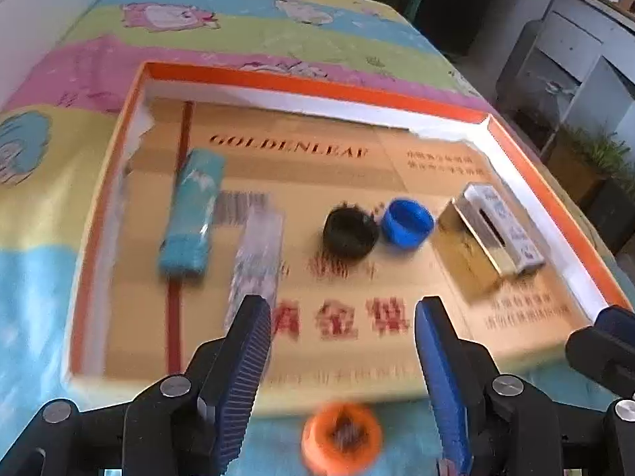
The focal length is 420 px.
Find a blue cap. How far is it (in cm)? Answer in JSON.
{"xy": [407, 221], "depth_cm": 25.4}
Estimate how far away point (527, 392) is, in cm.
7.3
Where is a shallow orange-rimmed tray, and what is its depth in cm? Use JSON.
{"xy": [381, 146], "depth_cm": 32.3}
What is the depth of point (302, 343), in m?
0.178
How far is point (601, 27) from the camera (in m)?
1.171
